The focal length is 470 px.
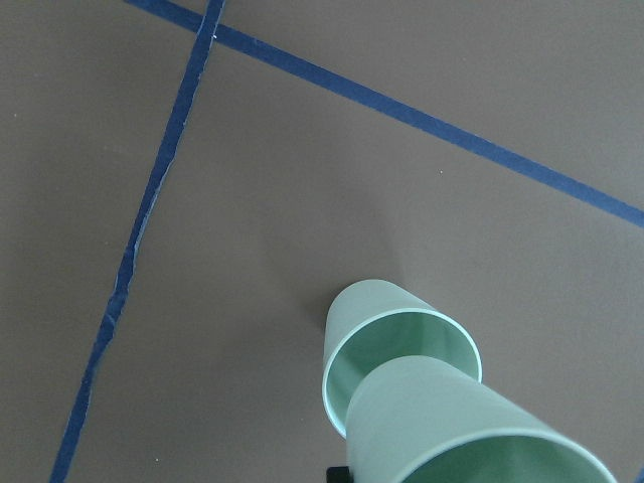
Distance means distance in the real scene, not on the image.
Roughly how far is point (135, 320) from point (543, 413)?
283mm

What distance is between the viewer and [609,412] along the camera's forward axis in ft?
1.087

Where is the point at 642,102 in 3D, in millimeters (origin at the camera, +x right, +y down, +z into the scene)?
(197, -87, 286)

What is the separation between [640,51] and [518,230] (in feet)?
0.420

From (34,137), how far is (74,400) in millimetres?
163

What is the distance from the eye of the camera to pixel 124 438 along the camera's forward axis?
11.94 inches

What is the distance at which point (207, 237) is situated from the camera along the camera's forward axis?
11.07 inches

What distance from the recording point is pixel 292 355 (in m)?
0.302

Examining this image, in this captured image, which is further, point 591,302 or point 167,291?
point 591,302

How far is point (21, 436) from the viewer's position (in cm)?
29.6

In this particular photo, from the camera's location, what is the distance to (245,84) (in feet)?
0.866

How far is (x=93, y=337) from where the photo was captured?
28.8cm

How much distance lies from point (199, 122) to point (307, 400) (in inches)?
7.43

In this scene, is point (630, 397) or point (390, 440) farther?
point (630, 397)

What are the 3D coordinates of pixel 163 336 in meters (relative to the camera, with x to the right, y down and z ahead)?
(-0.099, 0.058, 0.292)

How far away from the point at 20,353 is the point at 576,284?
356 mm

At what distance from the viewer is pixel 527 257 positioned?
0.301 meters

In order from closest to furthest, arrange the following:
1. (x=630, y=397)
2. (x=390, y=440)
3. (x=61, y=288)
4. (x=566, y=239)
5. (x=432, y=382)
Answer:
1. (x=390, y=440)
2. (x=432, y=382)
3. (x=61, y=288)
4. (x=566, y=239)
5. (x=630, y=397)

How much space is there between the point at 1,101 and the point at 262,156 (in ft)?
0.475

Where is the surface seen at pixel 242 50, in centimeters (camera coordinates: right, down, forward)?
(-4.5, -10.7, 26.0)

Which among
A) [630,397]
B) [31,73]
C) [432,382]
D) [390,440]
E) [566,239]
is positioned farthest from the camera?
[630,397]

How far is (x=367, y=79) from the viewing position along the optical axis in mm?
270

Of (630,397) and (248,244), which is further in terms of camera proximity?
(630,397)
